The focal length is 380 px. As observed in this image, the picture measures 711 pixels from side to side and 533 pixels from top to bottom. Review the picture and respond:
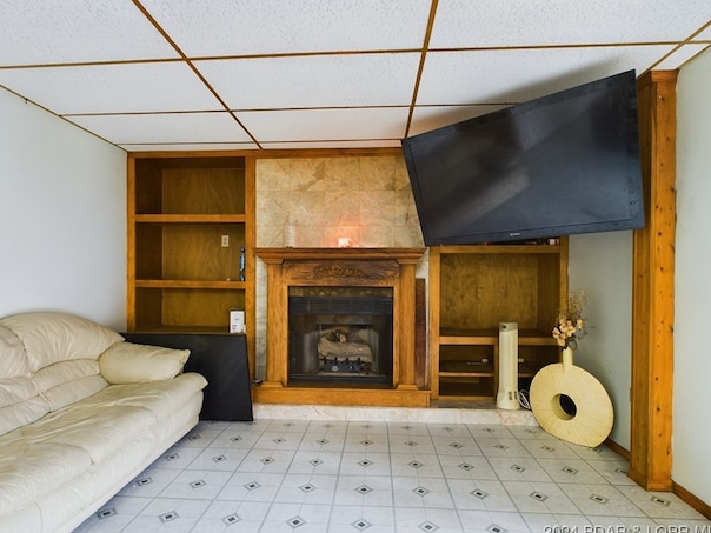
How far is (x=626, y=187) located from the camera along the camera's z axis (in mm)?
1989

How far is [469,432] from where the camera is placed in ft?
9.97

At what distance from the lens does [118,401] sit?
234 centimetres

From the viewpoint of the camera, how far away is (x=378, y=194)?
11.7 feet

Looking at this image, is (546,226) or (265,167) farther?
(265,167)

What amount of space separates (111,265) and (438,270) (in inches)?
117

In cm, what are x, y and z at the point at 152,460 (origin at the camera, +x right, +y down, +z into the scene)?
(-127, 121, 236)

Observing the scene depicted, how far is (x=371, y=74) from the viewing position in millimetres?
2127

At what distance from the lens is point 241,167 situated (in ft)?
13.2

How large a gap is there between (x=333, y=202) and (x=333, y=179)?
0.73 feet

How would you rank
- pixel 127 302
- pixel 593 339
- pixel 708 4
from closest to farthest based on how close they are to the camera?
pixel 708 4 < pixel 593 339 < pixel 127 302

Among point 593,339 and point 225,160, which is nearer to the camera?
point 593,339

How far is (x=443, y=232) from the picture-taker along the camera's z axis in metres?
2.73

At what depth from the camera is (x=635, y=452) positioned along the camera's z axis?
7.66 feet

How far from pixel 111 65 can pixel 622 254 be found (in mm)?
3356

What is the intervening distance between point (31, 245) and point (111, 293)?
0.93m

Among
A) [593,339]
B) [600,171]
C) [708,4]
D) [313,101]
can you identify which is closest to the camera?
[708,4]

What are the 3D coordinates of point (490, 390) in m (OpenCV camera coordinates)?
(1.29, 1.18, 3.64)

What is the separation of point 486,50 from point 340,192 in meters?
1.91

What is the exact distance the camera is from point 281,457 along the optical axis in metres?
2.60

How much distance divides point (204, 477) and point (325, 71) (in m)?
2.52

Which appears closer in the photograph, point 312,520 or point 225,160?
point 312,520

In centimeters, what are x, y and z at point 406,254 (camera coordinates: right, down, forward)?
(44, -10, 323)
